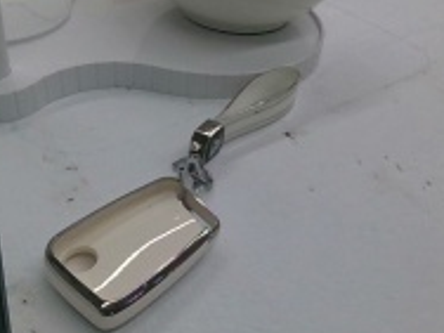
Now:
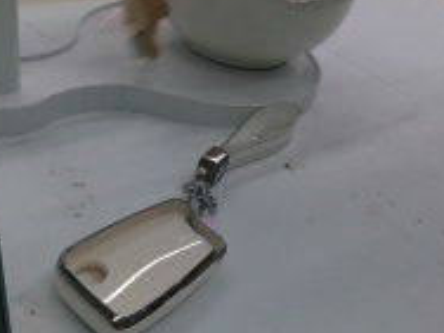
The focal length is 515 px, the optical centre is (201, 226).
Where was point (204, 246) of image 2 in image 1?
[197, 225]
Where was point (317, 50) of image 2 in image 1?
[320, 8]
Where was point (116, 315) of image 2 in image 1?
[105, 301]
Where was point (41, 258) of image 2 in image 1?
[32, 246]
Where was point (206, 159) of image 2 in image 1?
[199, 133]
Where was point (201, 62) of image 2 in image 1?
[197, 31]
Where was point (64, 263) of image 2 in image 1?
[53, 250]
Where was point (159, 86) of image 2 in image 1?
[152, 59]
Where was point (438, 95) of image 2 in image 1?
out of view
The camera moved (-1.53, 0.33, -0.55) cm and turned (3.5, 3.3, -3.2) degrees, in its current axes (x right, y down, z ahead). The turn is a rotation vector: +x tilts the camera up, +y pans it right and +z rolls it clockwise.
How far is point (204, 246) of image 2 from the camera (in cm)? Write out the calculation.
In image 1: (197, 225)
Lens distortion: small
Corrected for the turn = (197, 225) rotated by (-3.5, -3.3, 3.2) degrees = (166, 255)
Parallax in x = 166 - 204 = -38 px
Pixels from centre = 166 - 201 = -35 px
Depth = (focal length * move right - pixels from centre * move ahead) / parallax = (515 * (-1.53) - (-35) * (-0.55)) / (-38) = (-787.95 - 19.25) / (-38) = -807.2 / (-38) = 21.2 cm
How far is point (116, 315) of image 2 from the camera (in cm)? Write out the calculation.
In image 1: (105, 301)
Lens distortion: small
Corrected for the turn = (105, 301) rotated by (-3.5, -3.3, 3.2) degrees = (68, 328)
Parallax in x = 68 - 116 = -48 px
Pixels from centre = 68 - 201 = -133 px
Depth = (focal length * move right - pixels from centre * move ahead) / parallax = (515 * (-1.53) - (-133) * (-0.55)) / (-48) = (-787.95 - 73.15) / (-48) = -861.1 / (-48) = 17.9 cm
